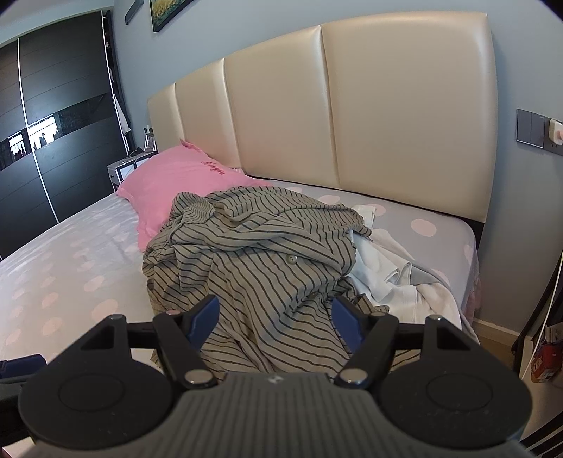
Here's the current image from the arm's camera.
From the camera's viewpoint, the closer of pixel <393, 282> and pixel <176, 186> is pixel <393, 282>.
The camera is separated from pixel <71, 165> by 158.7 centimeters.
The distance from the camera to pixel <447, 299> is 33.6 centimeters.
